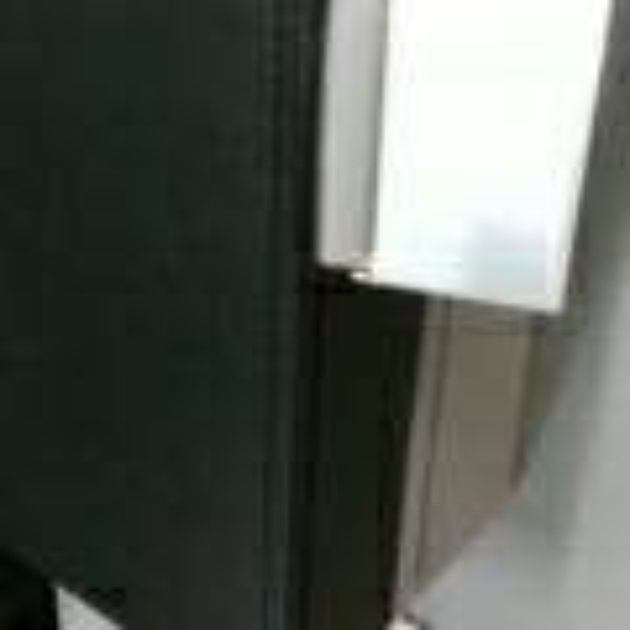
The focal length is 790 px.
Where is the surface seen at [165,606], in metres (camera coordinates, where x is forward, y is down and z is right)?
(0.183, 0.061, -0.040)

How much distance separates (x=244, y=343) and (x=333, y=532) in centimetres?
5.0

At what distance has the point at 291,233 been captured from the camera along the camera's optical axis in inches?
5.26

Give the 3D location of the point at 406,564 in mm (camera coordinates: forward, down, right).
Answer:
(206, 58, 17)

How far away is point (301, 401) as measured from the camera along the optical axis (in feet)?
0.480

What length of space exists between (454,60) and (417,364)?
0.081 metres

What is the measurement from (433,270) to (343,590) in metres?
0.089

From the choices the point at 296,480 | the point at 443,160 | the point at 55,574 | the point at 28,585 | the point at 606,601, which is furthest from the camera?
the point at 28,585

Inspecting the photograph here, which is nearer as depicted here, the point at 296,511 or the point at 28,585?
the point at 296,511

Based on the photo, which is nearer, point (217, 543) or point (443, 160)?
point (443, 160)

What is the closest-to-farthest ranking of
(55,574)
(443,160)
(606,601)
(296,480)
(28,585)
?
(443,160), (296,480), (55,574), (606,601), (28,585)

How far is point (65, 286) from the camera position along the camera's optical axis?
0.561 feet

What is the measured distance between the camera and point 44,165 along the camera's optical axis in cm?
16.4

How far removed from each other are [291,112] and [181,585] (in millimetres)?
107

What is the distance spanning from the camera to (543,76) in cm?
11.0

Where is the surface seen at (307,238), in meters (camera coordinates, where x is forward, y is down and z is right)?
(0.135, -0.017, -0.006)

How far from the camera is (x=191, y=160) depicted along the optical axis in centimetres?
14.0

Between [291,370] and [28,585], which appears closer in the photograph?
[291,370]

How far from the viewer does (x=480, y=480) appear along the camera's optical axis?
0.234m

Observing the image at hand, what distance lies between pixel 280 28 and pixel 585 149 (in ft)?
0.163

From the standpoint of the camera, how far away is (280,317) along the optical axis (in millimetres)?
140

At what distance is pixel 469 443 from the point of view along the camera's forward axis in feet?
0.722
